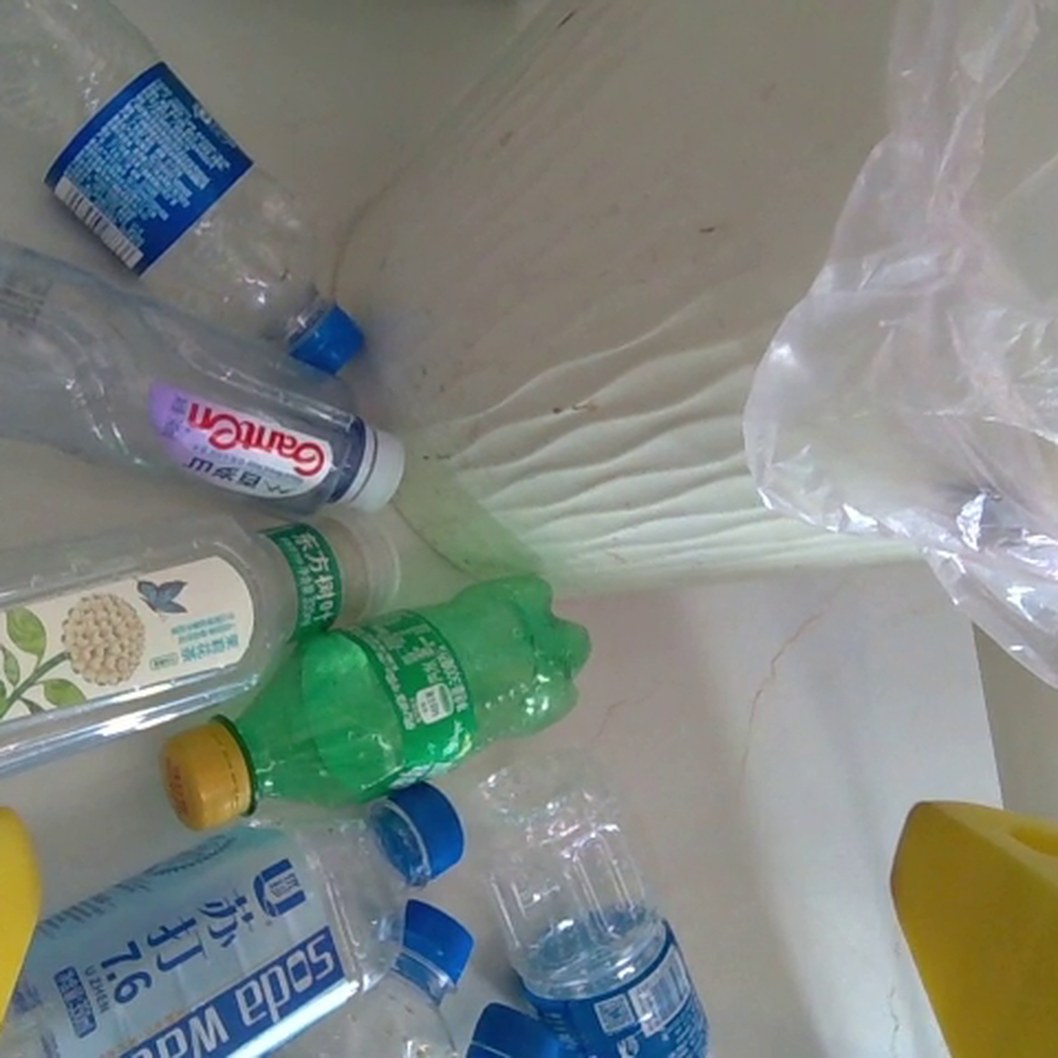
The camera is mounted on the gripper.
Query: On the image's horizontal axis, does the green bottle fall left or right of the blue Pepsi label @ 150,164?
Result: right
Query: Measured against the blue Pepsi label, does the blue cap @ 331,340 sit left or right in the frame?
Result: right
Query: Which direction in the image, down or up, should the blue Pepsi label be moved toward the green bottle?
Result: down
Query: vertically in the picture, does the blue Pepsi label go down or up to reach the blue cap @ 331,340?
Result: down
